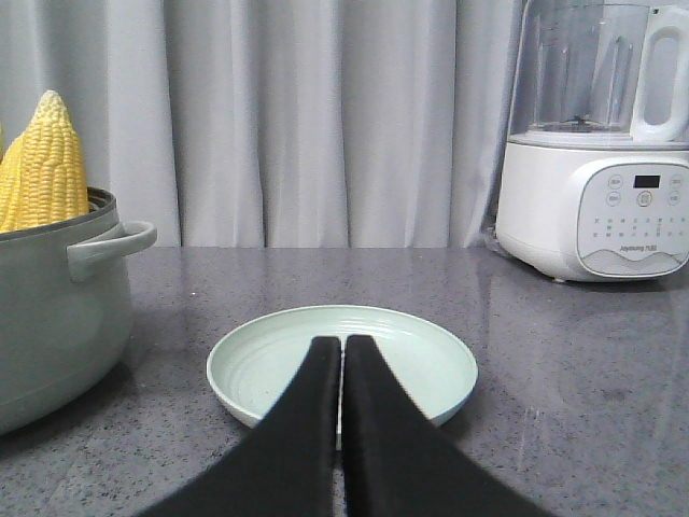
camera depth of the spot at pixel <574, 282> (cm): 66
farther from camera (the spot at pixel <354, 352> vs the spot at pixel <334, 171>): spot at pixel <334, 171>
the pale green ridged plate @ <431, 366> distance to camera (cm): 42
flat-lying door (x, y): Not in frame.
